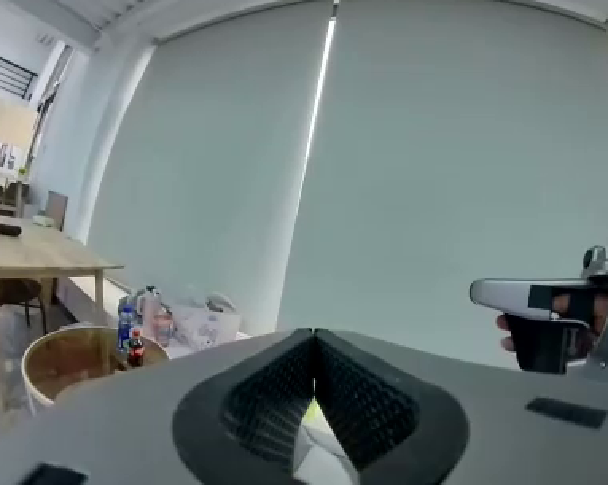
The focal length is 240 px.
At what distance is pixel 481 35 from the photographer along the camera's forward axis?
73.8 cm

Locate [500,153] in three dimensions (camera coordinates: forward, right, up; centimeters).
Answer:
(76.3, 79.8, 33.9)

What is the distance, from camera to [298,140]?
1057 millimetres

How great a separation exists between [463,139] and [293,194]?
77.3 centimetres

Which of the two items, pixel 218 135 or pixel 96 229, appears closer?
pixel 218 135

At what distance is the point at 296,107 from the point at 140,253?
131.8 centimetres

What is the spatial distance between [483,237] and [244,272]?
1048 mm

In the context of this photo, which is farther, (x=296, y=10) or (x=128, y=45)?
(x=128, y=45)

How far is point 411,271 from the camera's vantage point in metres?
0.90

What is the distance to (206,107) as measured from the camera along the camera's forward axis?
1.25 metres

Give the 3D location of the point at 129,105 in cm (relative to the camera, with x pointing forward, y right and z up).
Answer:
(155.6, -147.1, 109.3)

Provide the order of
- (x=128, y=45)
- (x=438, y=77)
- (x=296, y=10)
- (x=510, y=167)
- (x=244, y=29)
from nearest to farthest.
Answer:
1. (x=510, y=167)
2. (x=438, y=77)
3. (x=296, y=10)
4. (x=244, y=29)
5. (x=128, y=45)

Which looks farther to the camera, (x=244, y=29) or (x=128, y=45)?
(x=128, y=45)

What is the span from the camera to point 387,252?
0.93m

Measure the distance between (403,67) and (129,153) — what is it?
1.89m

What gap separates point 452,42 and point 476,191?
2.469 ft

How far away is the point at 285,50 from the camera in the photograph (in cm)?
108.4

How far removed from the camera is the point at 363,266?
96.6cm

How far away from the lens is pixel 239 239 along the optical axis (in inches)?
45.68

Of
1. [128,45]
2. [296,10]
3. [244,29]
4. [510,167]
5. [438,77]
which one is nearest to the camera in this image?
[510,167]

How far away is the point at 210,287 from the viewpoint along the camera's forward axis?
122.0cm

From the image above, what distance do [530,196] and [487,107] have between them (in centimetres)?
41.7

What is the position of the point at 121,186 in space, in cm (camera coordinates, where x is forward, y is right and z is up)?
(151.9, -136.0, 37.8)
